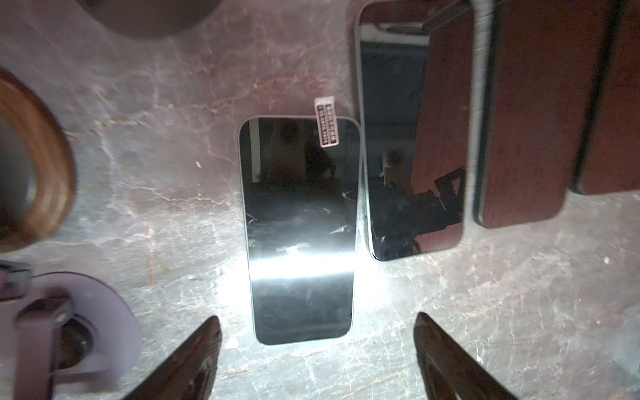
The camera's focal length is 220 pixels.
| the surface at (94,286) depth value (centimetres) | 14.0 |
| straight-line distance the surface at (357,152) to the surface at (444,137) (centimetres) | 5.9 |
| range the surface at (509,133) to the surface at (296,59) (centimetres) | 14.6 |
